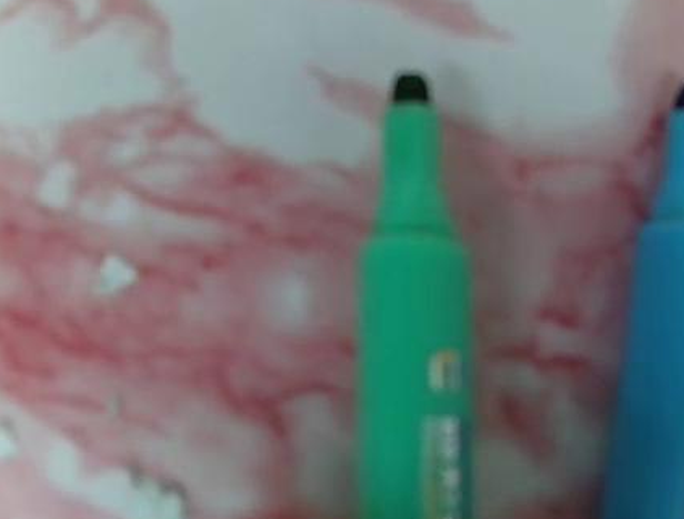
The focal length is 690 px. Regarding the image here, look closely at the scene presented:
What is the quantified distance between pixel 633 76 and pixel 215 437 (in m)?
0.092

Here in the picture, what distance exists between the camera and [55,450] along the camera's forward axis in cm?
10.2

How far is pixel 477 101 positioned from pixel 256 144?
37 millimetres

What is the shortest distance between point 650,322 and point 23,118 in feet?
0.365

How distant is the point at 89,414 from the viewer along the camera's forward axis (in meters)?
0.102

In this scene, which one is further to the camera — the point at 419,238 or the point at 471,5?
the point at 471,5

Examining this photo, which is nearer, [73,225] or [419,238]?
[419,238]

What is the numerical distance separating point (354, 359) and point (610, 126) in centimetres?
5.7

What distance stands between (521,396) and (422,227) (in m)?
0.034

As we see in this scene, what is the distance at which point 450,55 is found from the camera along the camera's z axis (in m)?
0.109

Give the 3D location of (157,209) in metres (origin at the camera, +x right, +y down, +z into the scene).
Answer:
(-0.030, -0.008, 0.107)

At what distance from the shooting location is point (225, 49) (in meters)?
0.111

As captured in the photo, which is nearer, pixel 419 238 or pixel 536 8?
pixel 419 238

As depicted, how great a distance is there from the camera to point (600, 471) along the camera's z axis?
0.098 m

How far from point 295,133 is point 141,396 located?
0.049m

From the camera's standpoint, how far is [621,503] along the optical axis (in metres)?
0.089

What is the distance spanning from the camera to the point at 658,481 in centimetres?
8.6

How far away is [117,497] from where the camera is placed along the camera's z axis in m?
0.100

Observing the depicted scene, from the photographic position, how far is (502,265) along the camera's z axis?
0.103 m

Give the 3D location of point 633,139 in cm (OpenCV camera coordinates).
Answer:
(4.9, -2.0, 10.6)

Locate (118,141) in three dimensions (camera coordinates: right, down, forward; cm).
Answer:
(-3.8, -2.0, 10.9)
